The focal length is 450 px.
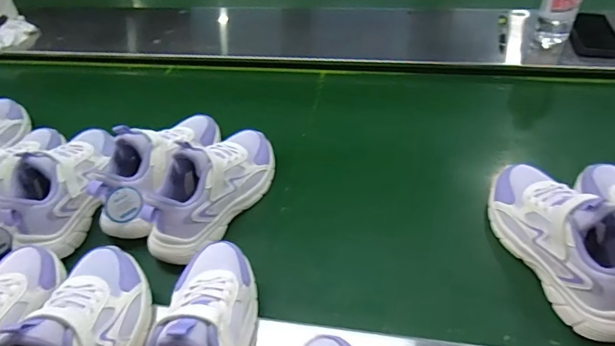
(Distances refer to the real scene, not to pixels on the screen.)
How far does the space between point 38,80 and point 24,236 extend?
0.580m

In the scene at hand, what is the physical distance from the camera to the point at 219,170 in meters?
0.577

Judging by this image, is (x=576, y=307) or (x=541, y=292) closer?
(x=576, y=307)

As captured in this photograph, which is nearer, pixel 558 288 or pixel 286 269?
pixel 558 288

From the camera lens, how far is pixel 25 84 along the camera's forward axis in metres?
1.005

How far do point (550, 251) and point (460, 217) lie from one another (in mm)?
138

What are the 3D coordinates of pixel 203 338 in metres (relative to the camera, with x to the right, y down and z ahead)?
(-0.085, 0.136, 0.366)

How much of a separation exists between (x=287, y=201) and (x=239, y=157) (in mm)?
95

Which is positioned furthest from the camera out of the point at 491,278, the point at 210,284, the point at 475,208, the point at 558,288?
the point at 475,208

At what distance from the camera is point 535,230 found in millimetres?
522

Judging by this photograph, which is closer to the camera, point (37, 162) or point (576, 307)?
point (576, 307)

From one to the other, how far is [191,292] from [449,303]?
296mm

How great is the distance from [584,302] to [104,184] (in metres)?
0.564

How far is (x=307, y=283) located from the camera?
560 millimetres

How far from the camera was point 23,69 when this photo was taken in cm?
103.5

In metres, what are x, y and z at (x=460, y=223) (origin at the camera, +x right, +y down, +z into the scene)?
(0.210, 0.069, 0.611)

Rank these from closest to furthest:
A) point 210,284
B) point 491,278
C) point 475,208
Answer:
1. point 210,284
2. point 491,278
3. point 475,208

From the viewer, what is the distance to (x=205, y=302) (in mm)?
411

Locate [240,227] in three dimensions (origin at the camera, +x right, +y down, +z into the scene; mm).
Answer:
(-92, 75, 613)

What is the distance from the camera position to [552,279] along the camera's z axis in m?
0.501

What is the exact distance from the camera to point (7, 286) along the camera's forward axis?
0.453 metres

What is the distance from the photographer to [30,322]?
1.190 ft

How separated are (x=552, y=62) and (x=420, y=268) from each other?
1.818 ft
